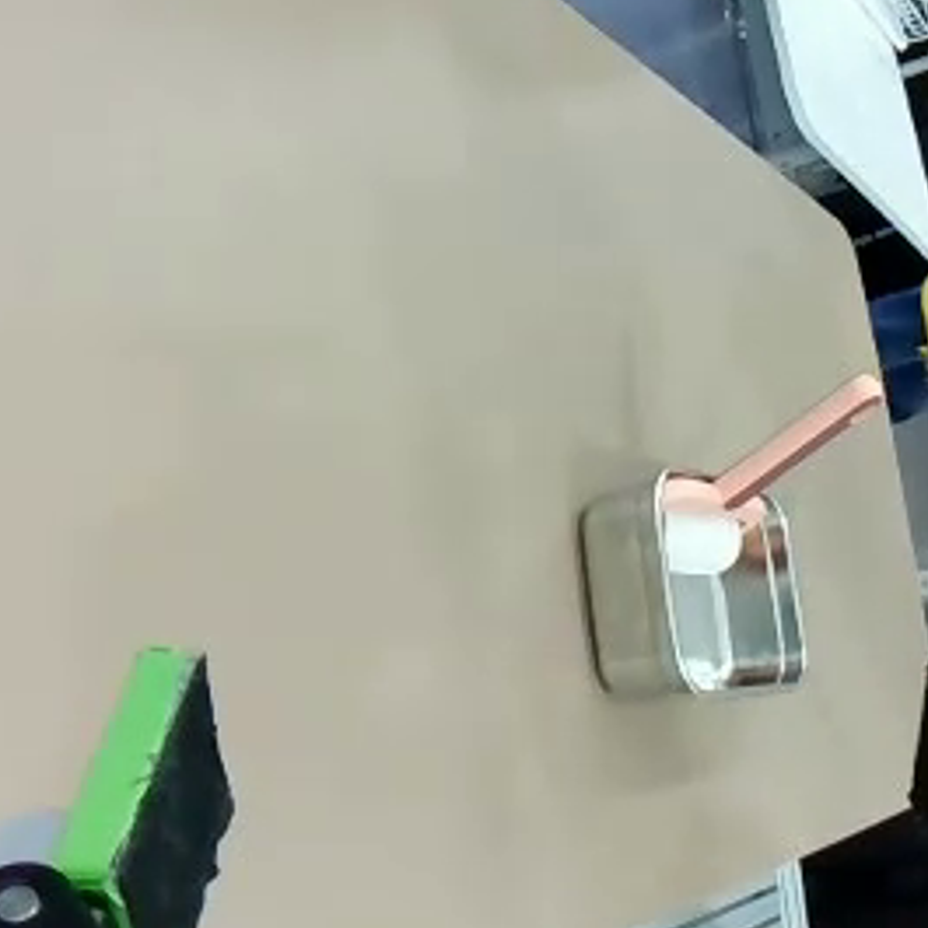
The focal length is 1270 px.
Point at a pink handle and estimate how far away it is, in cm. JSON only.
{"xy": [803, 439], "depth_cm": 69.4}
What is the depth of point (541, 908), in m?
0.562
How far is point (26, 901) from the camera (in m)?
0.096
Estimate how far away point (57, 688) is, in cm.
37.9
